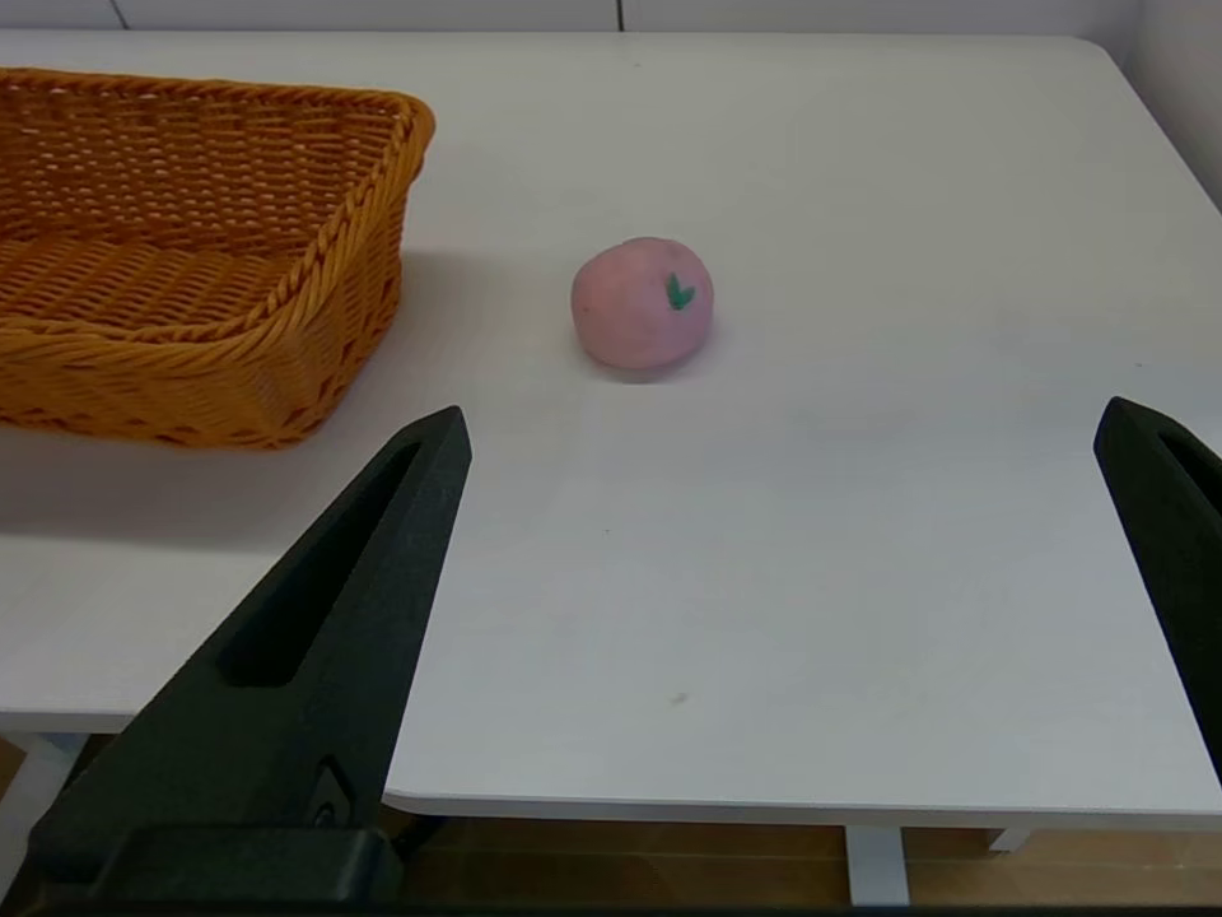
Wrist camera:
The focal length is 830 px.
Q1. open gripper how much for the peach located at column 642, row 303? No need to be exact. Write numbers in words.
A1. Sixty-two millimetres.

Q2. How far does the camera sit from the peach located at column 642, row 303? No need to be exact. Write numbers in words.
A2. Three hundred thirty-seven millimetres.

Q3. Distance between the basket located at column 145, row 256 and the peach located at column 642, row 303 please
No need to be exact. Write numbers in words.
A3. Two hundred seventy-one millimetres.

